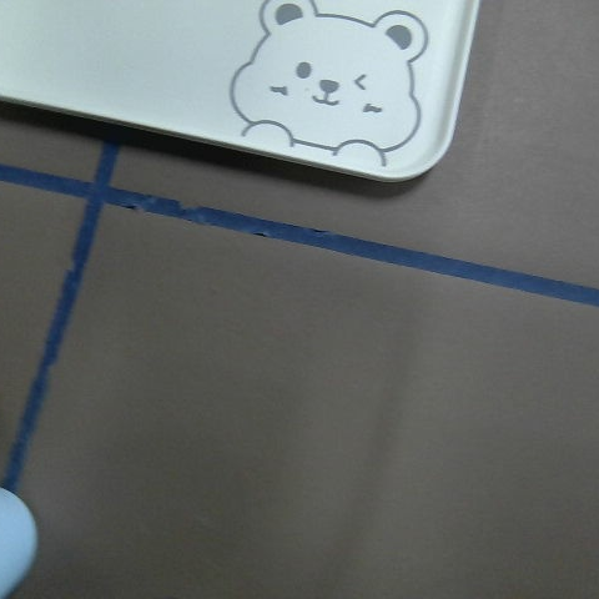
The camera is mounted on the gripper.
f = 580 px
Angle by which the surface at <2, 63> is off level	2 deg
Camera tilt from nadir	8 deg
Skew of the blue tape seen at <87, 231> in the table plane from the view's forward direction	18 deg
